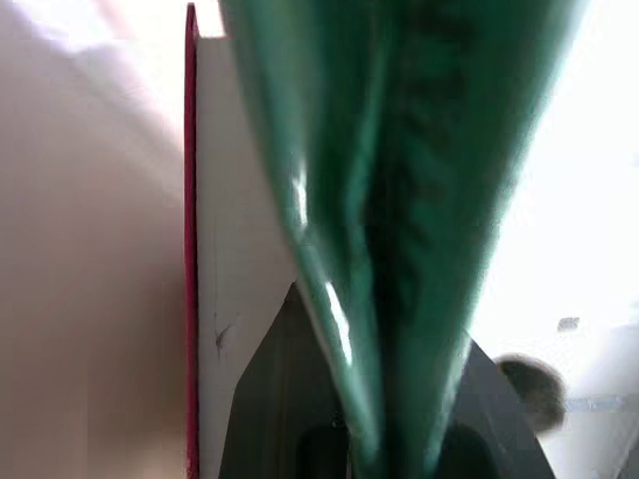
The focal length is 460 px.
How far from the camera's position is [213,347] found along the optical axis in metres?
0.088

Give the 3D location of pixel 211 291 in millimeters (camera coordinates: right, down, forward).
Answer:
(-21, 10, 90)

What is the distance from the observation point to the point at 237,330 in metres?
0.088

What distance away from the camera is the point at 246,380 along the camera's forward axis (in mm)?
64

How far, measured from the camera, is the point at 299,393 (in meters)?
0.062

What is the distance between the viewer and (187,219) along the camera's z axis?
0.093 m

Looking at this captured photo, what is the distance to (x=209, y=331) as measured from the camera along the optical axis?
89 millimetres

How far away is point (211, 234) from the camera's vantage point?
0.091 meters

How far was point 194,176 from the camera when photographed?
0.306 ft

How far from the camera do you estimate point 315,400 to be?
0.061 metres
